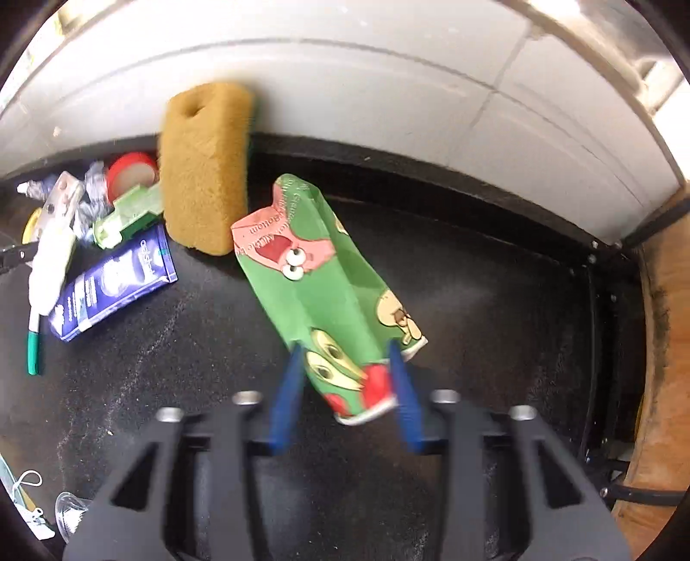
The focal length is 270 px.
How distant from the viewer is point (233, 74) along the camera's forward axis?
3.95 inches

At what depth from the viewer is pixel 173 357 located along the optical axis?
0.430ft

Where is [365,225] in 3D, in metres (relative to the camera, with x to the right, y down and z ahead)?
(0.012, -0.037, 0.164)

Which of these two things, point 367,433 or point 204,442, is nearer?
point 204,442

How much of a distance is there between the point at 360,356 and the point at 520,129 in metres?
0.144

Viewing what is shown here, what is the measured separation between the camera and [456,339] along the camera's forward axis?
148 mm

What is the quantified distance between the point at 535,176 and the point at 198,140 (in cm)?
19.5

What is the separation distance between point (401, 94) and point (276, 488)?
0.223 metres

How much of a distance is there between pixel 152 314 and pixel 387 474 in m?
0.174

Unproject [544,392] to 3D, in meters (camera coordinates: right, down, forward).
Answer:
(0.146, 0.080, 0.142)

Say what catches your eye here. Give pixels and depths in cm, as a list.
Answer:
- white wall [388,86]: 10.3 cm
- counter [474,281]: 16.0 cm

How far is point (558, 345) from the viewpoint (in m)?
0.153

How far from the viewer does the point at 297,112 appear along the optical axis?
0.408ft

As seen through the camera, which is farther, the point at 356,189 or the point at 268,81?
the point at 356,189

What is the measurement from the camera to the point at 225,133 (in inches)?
4.12

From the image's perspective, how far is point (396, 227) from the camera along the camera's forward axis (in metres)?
0.165

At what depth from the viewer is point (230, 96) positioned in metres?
0.097

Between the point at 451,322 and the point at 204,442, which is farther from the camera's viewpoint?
the point at 451,322
